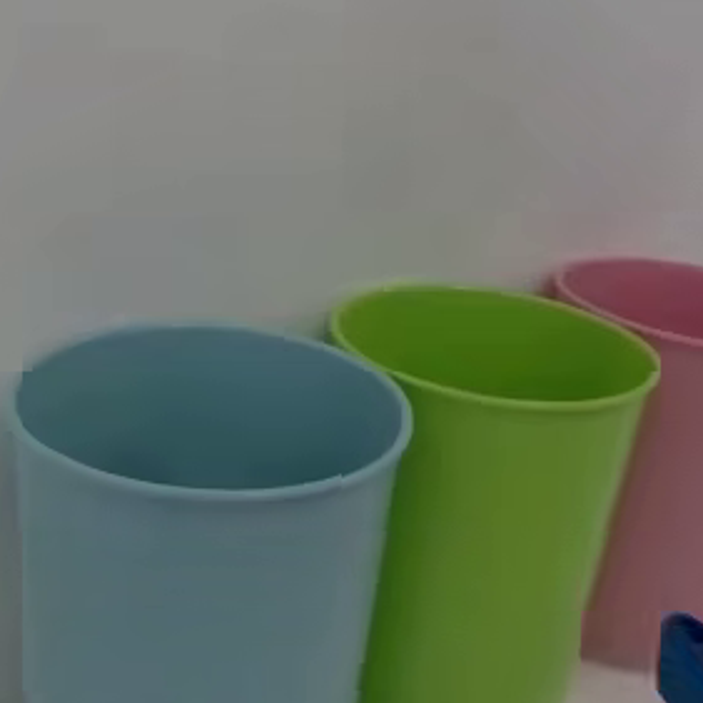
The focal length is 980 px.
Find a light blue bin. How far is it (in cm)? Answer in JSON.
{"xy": [200, 562], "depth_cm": 34.5}
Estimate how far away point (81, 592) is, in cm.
36.5
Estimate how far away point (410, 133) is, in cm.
52.6
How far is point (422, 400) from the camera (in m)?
0.439
